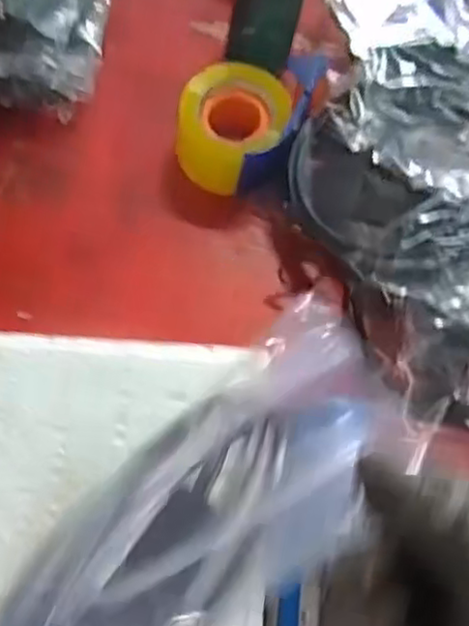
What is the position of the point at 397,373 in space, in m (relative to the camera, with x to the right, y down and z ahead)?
(0.158, 0.066, 0.689)

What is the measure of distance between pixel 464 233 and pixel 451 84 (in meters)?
0.179

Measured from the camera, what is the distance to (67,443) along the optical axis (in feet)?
1.895

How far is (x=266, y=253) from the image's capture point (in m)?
0.761

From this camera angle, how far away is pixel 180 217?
0.776m

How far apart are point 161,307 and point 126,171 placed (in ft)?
0.541

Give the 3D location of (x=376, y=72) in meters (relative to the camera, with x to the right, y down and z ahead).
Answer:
(0.131, -0.224, 0.759)

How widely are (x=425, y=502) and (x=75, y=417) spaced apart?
44.5cm

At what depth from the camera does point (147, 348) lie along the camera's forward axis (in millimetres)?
624

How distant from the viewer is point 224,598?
0.523 meters

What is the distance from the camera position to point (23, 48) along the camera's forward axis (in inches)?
29.53

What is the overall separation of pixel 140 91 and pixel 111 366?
0.368m

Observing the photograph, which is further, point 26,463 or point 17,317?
point 17,317

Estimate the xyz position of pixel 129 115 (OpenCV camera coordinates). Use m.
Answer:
(-0.127, -0.216, 0.815)

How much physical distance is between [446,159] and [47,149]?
418 mm

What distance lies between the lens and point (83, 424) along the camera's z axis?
586mm

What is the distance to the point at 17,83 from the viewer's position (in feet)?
2.508

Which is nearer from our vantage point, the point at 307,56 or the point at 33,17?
the point at 33,17

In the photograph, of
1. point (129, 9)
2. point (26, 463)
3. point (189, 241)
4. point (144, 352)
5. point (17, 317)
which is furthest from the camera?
point (129, 9)

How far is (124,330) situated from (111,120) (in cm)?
24.9

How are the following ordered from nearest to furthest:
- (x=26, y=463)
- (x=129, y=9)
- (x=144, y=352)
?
(x=26, y=463)
(x=144, y=352)
(x=129, y=9)

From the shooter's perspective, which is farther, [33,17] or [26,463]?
[33,17]

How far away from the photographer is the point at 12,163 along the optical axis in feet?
2.535
